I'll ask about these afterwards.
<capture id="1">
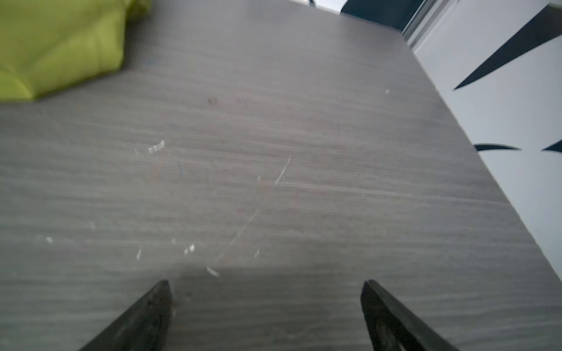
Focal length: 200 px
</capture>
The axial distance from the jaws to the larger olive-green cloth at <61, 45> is 0.094 m.
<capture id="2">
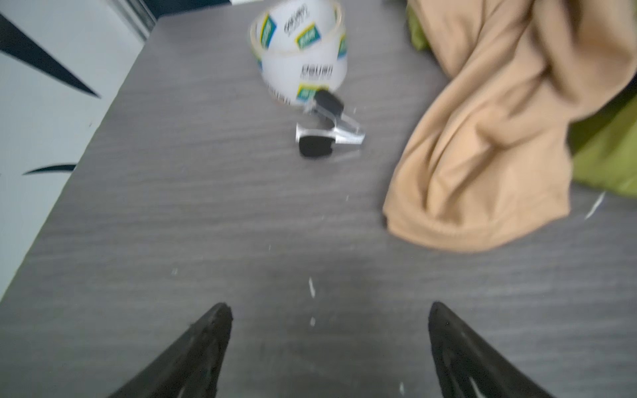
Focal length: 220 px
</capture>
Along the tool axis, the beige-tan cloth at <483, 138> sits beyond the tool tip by 0.085 m.
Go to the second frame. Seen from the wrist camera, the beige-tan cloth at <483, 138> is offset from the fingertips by 0.108 m to the right.
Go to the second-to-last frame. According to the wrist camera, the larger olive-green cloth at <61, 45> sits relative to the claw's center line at 0.102 m up.
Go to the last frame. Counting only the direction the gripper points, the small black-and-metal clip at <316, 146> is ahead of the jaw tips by 0.114 m.
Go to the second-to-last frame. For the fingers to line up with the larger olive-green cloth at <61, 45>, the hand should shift 0.137 m to the left.
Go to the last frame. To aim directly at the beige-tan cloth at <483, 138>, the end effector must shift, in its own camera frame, up.
